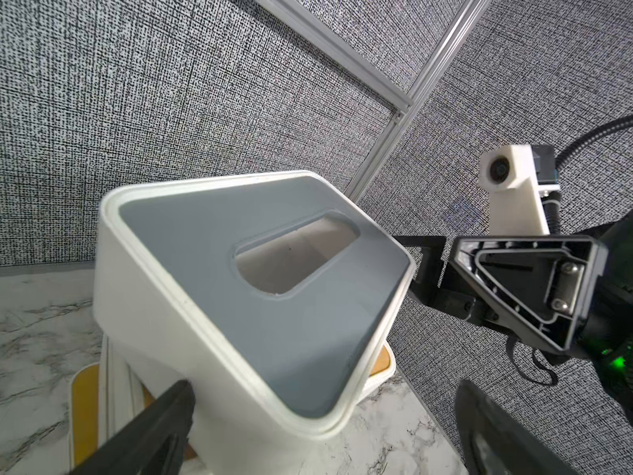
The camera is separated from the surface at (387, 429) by 52.6 centimetres.
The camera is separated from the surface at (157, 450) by 7.6 centimetres.
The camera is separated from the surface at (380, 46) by 53.5 centimetres.
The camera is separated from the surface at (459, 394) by 8.8 centimetres.
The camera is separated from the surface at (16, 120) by 32.9 centimetres.
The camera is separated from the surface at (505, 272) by 15.6 centimetres.
